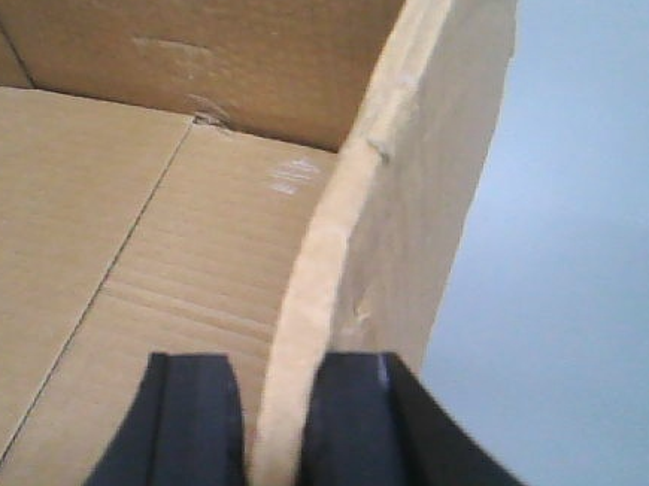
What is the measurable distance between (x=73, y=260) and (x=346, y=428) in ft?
0.93

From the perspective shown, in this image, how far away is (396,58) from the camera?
0.12m

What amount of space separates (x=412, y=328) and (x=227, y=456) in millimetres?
115

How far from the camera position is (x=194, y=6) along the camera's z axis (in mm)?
315

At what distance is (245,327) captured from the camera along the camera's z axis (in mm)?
321

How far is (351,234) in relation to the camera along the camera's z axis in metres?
0.10

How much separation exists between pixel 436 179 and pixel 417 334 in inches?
2.61

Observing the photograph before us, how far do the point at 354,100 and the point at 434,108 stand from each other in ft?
0.69

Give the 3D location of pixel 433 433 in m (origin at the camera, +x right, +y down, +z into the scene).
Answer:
(0.012, 0.021, 0.087)

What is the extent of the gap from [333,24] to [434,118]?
0.578 feet

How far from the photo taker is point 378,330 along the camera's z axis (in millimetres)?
137

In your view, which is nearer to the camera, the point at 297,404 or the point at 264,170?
the point at 297,404

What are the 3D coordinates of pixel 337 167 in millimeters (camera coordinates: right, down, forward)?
(2, -11, 108)

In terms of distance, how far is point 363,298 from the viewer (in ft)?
0.39

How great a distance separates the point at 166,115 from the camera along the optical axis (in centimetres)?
38.6

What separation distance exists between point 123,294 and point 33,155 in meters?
0.11

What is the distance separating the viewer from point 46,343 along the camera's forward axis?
31.9cm

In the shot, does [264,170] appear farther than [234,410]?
Yes

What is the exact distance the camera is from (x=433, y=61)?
12.2cm

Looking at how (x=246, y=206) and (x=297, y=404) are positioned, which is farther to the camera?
(x=246, y=206)

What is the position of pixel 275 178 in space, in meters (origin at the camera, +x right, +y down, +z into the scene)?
(-0.024, -0.032, 0.366)
